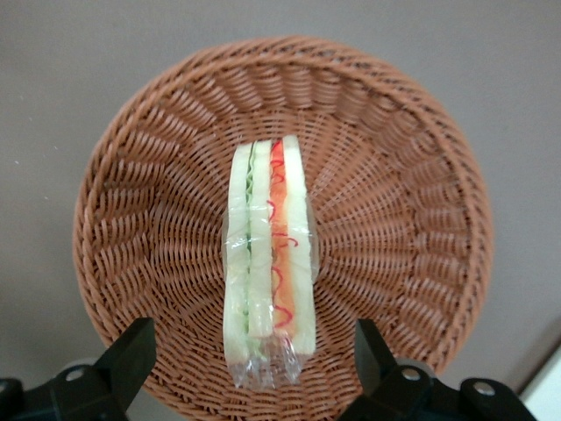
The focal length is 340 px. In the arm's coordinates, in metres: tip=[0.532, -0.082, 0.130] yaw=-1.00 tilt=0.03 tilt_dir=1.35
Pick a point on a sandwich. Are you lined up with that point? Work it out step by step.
Sandwich: pixel (267, 263)
Spot straight below the gripper: (258, 317)
Gap right in the picture ≈ 0.004 m
Gap up in the picture ≈ 0.021 m
Picture right, in the arm's axes = (cos(yaw), sin(yaw)) = (cos(-1.00), sin(-1.00)) = (0.540, -0.841)
Picture up, in the arm's axes = (-sin(yaw), cos(yaw)) = (0.841, 0.540)
Move = gap right · picture right + gap up · picture up = 0.004 · (0.540, -0.841) + 0.021 · (0.841, 0.540) = (0.020, 0.008) m
New position = tip + move = (0.532, -0.082) + (0.020, 0.008) = (0.552, -0.074) m
Length of the move = √(0.020² + 0.008²) = 0.022 m
Lined up (within 0.02 m)? 0.022 ≥ 0.02, so no
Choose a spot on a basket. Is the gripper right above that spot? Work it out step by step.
Basket: pixel (158, 175)
Spot straight below the gripper: (258, 317)
Gap right in the picture ≈ -0.088 m
Gap up in the picture ≈ 0.067 m
Picture right, in the arm's axes = (cos(yaw), sin(yaw)) = (cos(-1.00), sin(-1.00)) = (0.540, -0.841)
Picture up, in the arm's axes = (-sin(yaw), cos(yaw)) = (0.841, 0.540)
Move = gap right · picture right + gap up · picture up = -0.088 · (0.540, -0.841) + 0.067 · (0.841, 0.540) = (0.009, 0.110) m
New position = tip + move = (0.532, -0.082) + (0.009, 0.110) = (0.541, 0.028) m
Length of the move = √(0.009² + 0.110²) = 0.110 m
Lined up (within 0.02 m)? 0.110 ≥ 0.02, so no
